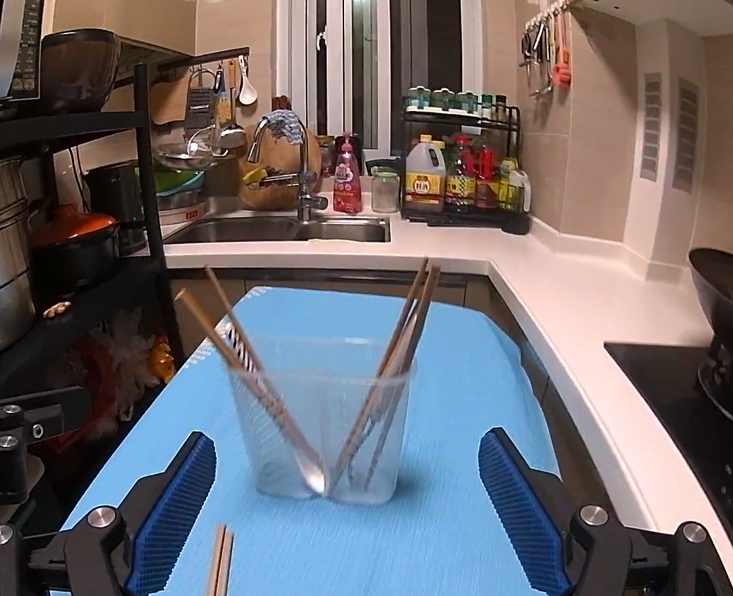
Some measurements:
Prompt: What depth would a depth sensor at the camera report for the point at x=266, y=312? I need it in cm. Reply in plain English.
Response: Seen from the camera, the point at x=266, y=312 lies at a depth of 71 cm.

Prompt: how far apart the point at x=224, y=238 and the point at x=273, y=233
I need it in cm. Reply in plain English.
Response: The point at x=273, y=233 lies at a distance from the point at x=224, y=238 of about 18 cm.

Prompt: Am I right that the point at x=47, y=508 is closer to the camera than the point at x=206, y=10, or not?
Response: Yes.

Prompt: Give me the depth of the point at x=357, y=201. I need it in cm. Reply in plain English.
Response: The estimated depth of the point at x=357, y=201 from the camera is 134 cm.

